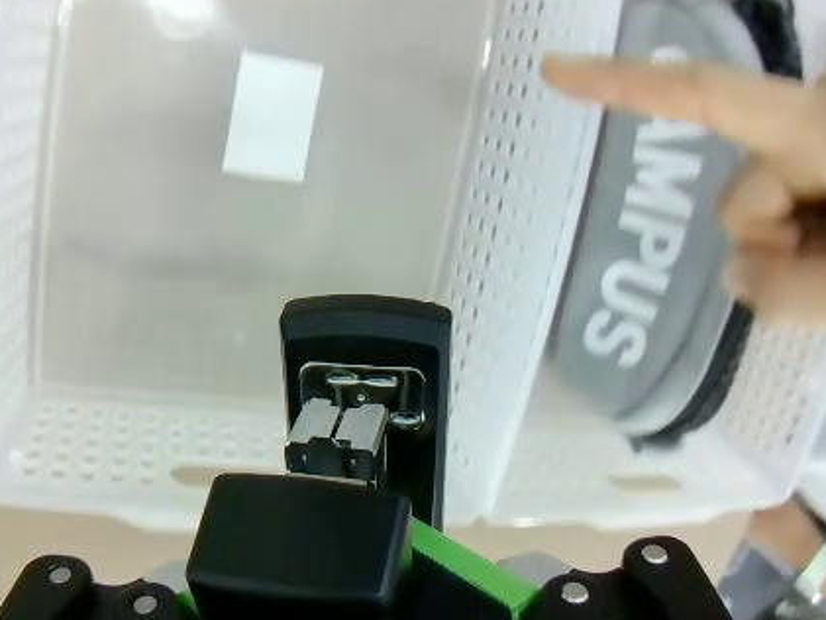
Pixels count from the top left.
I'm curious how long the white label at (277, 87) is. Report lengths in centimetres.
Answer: 5.2 cm
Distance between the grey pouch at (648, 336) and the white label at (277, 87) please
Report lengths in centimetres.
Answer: 19.7 cm
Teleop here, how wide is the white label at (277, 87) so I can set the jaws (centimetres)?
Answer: 3.5 cm
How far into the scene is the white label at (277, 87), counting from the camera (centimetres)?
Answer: 29.2 cm
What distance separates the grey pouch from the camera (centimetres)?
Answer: 30.4 cm
